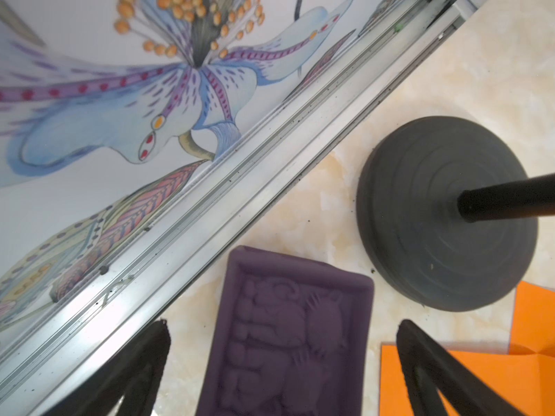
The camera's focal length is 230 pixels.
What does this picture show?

A gripper's dark fingers reach toward a purple molded item on a pale surface, beside a round dark base with a pole, some orange pieces, a metal track and a panel with a floral design.

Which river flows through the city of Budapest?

The Danube

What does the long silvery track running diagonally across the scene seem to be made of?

It seems to be made of metal, probably aluminium.

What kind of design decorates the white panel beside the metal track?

Colourful flowers and leaves

I'd like the distance from the camera to the point at pixel [206, 233].

18 cm

